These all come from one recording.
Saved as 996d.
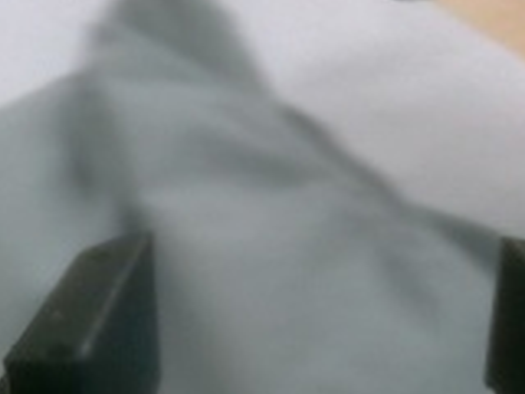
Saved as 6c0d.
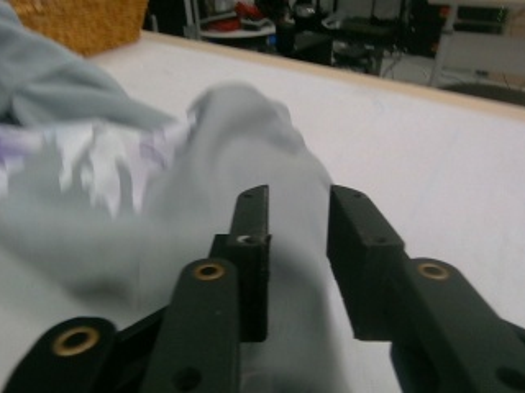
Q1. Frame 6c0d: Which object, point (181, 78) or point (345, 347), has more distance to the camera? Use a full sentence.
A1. Between point (181, 78) and point (345, 347), the greater distance from the camera belongs to point (181, 78).

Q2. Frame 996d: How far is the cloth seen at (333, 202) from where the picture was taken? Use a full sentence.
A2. The estimated depth of the cloth seen at (333, 202) from the camera is 0.284 meters.

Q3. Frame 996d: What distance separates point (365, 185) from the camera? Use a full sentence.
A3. The camera's distance to point (365, 185) comes out to 0.301 meters.

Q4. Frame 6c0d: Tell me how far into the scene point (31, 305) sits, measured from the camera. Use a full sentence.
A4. The depth of point (31, 305) is 0.185 meters.

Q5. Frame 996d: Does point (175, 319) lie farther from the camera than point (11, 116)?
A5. No

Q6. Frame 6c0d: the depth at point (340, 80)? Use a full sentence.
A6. Point (340, 80) appears at a camera distance of 0.425 meters.

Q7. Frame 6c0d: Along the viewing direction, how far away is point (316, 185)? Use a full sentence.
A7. The range from the camera to point (316, 185) is 0.253 meters.

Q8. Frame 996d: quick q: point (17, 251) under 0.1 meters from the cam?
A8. No

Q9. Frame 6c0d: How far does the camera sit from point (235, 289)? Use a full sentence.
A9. Point (235, 289) appears at a camera distance of 0.065 meters.

